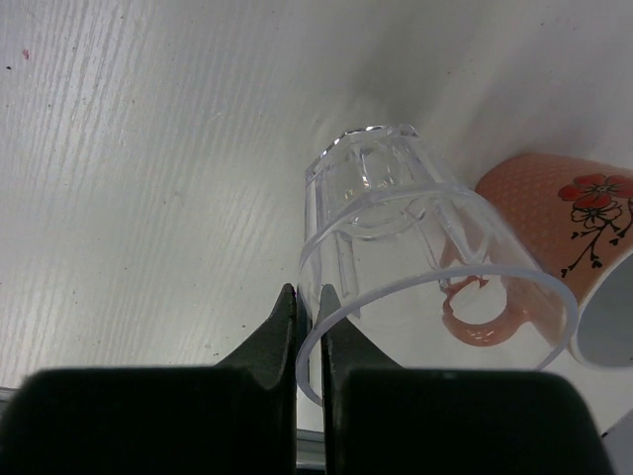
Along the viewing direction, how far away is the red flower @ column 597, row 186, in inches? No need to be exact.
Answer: 6 inches.
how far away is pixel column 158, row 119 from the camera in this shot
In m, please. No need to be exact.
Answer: 0.18 meters.
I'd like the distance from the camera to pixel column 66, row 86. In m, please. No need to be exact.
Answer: 0.17 meters.
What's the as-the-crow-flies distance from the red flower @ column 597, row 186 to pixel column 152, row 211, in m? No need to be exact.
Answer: 0.21 meters.
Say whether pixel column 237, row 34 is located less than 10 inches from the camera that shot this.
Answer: Yes.
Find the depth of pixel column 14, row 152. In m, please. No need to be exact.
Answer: 0.18 meters.
